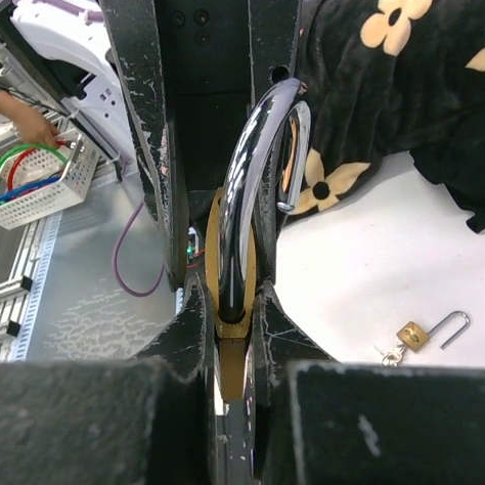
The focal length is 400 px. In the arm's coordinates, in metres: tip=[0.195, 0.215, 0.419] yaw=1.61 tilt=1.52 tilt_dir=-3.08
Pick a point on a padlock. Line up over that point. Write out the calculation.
Padlock: pixel (411, 334)
Where the gripper would land: (375, 447)
Offset right in the image ~ 0.070 m
Offset up in the image ~ 0.121 m
Image right, in the arm's axes = (cos(yaw), sin(yaw)) = (cos(1.61), sin(1.61)) = (-0.039, 0.999)
Image up, in the arm's axes = (-sin(yaw), cos(yaw)) = (-0.999, -0.039)
Move = offset right * image right + offset up * image up = 0.070 * (-0.039, 0.999) + 0.121 * (-0.999, -0.039) = (-0.124, 0.065) m
Target = tip + move = (0.195, 0.215) + (-0.124, 0.065) = (0.071, 0.280) m
Distance to move = sqrt((-0.124)**2 + 0.065**2) = 0.140 m
Already lined up (within 0.02 m)? 0.140 >= 0.02, so no
